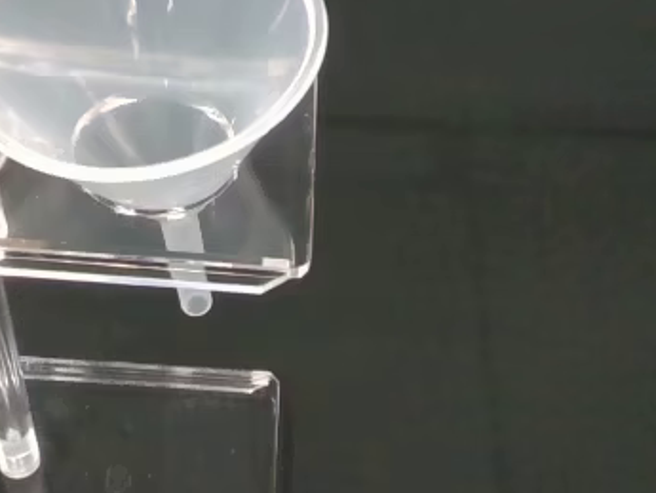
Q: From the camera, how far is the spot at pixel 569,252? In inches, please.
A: 21.4 inches
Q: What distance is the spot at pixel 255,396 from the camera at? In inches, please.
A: 18.7 inches
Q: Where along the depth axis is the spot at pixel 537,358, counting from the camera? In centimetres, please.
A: 50.2 centimetres
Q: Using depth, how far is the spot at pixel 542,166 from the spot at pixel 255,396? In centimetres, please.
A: 19.6 centimetres
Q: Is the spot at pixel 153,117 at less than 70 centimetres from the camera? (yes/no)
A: yes
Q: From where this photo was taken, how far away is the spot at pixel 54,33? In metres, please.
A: 0.298 metres
